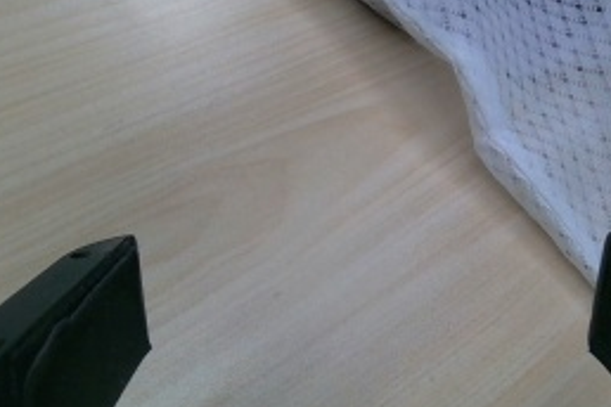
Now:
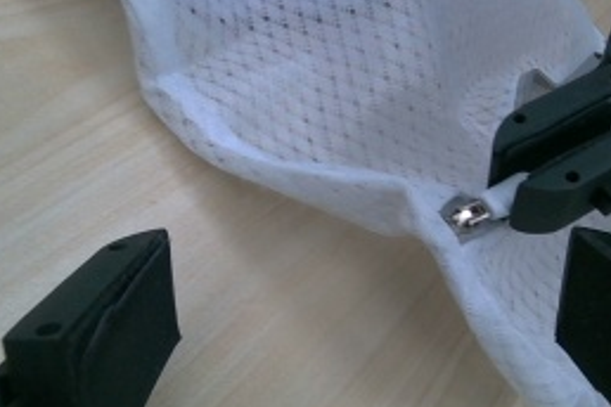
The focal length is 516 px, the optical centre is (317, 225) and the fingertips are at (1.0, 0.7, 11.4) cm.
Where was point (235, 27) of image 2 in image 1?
[548, 82]
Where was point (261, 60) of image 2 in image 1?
[575, 113]
